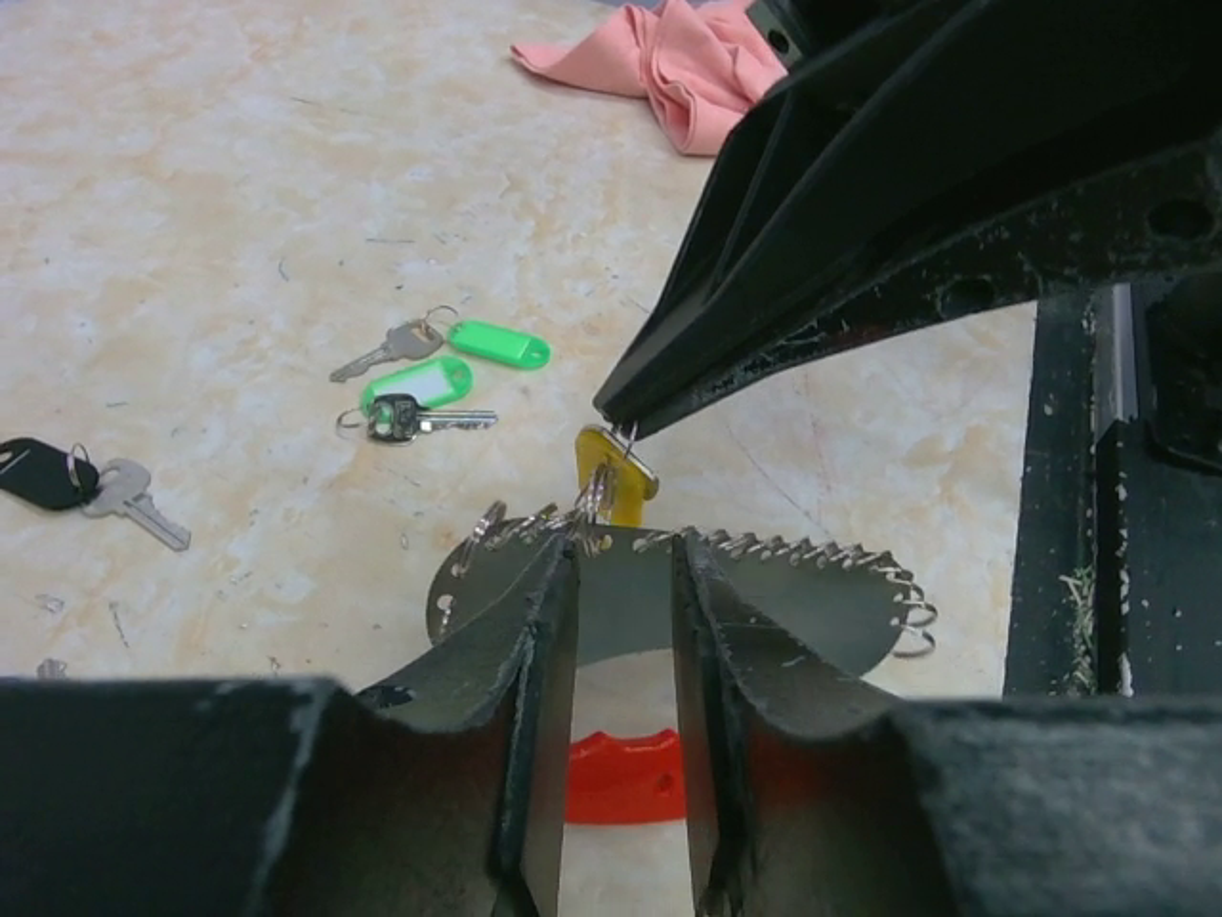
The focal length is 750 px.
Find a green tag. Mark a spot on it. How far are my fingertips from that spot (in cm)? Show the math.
Where the fingertips would meet: at (625, 555), depth ≈ 14.9 cm
Green tag: at (516, 348), depth ≈ 34.3 cm
Ahead = object depth - fingertip depth = 34.3 - 14.9 = 19.4 cm
Right of the fingertips ≈ -4.9 cm
Down from the fingertips ≈ -7.0 cm
Straight-line distance = √(ahead² + right² + down²) = √(19.4² + (-4.9)² + (-7.0)²) = 21.2 cm
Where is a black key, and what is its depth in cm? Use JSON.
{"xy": [44, 476], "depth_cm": 27.3}
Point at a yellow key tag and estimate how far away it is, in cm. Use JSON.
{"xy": [600, 447], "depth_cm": 18.0}
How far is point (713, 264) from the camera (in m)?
0.17
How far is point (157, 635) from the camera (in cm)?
24.5
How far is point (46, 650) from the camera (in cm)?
23.8
